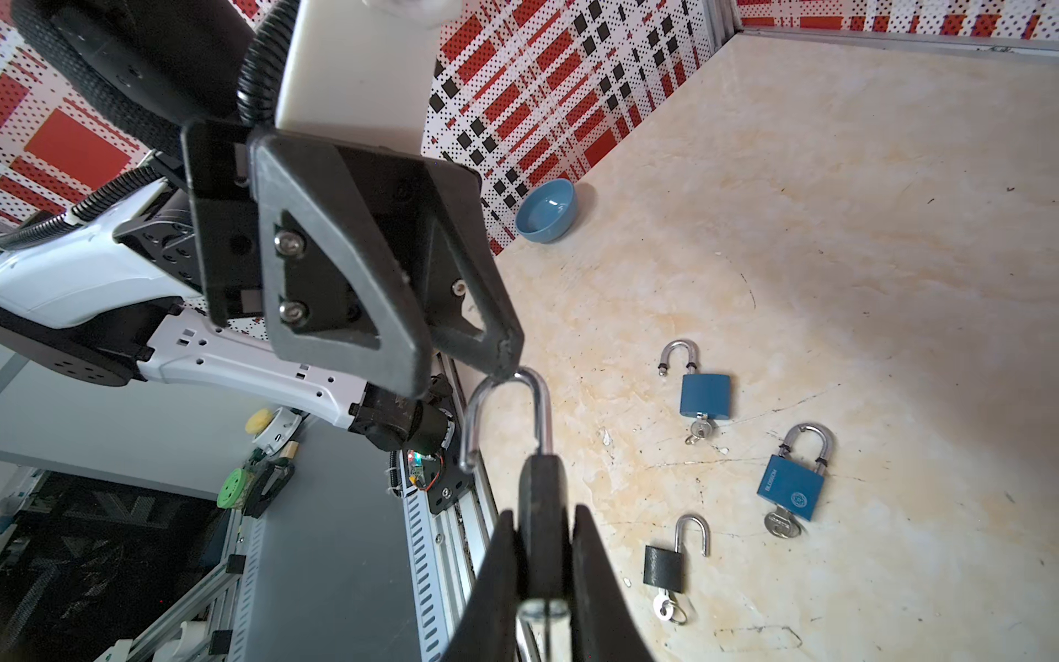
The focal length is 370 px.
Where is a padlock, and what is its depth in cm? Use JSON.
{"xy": [792, 484], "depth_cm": 29.5}
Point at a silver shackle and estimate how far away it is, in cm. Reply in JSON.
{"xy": [678, 343], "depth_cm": 41.8}
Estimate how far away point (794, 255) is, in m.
0.399
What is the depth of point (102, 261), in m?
0.231
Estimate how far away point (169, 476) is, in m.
0.806
